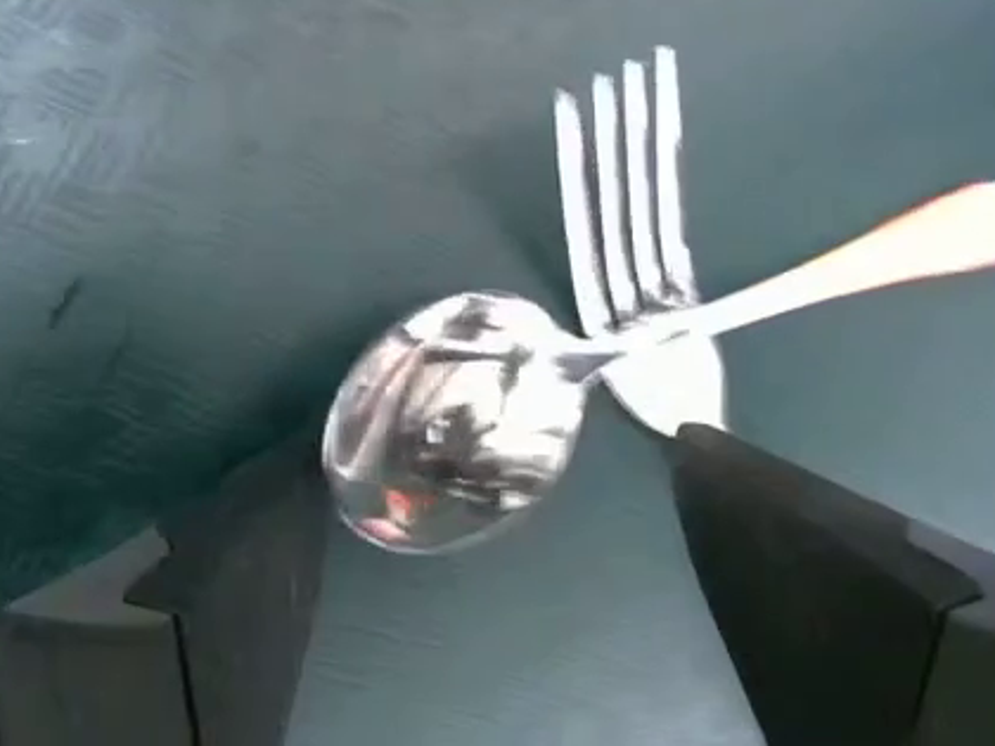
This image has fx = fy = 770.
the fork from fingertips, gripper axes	Right by 1.0 in; up by 0.9 in; forward by 1.4 in
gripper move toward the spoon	Left by 0.2 in; up by 0.3 in; forward by 0.1 in
